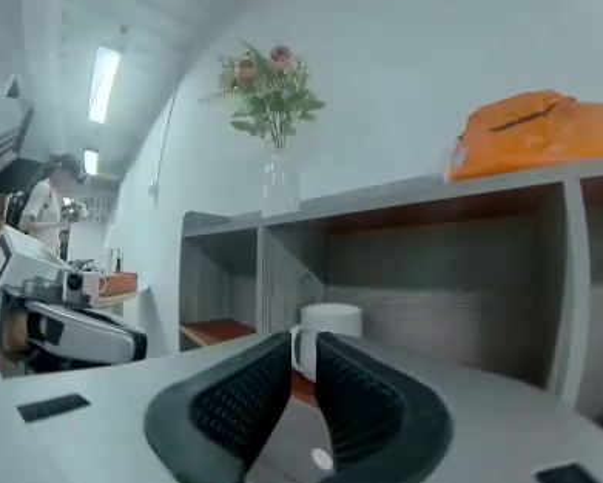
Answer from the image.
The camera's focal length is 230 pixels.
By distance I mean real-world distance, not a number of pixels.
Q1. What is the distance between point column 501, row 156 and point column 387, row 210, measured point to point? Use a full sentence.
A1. Measured point to point, point column 501, row 156 and point column 387, row 210 are 10.6 cm apart.

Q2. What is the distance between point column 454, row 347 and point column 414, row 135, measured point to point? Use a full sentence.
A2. Measured point to point, point column 454, row 347 and point column 414, row 135 are 29.3 cm apart.

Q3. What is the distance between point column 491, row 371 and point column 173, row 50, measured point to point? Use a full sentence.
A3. Measured point to point, point column 491, row 371 and point column 173, row 50 are 247.7 cm apart.

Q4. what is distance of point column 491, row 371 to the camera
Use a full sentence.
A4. Relative to the camera, point column 491, row 371 sits at a depth of 20.9 cm.

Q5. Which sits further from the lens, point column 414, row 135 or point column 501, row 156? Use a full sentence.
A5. In terms of distance to the camera, between point column 501, row 156 and point column 414, row 135 the larger belongs to point column 414, row 135.

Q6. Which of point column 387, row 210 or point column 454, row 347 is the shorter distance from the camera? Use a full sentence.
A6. When point column 387, row 210 and point column 454, row 347 are compared by distance to the camera, the closer is point column 387, row 210.

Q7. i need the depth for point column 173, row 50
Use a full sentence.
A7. Point column 173, row 50 appears at a camera distance of 142.9 cm.

